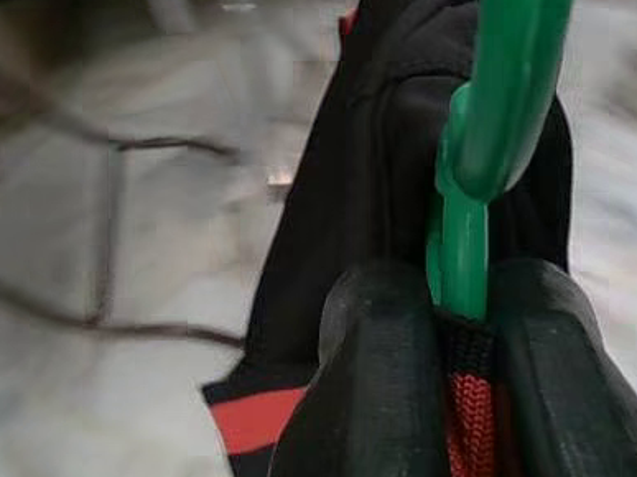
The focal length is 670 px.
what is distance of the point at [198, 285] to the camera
Measured from the camera, the point at [198, 285] is 39.8 in away.
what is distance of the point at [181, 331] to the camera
Measured from the camera, the point at [181, 331] is 34.6 in away.
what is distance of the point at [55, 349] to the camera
Measured from the camera, the point at [55, 349] is 39.8 in away.
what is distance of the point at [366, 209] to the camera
Measured from the camera, the point at [366, 209] is 4.4 in away.
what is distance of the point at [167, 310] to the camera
Measured from the camera, the point at [167, 310] is 39.2 in away.
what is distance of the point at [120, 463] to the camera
Measured from the camera, the point at [120, 463] is 34.5 in away.
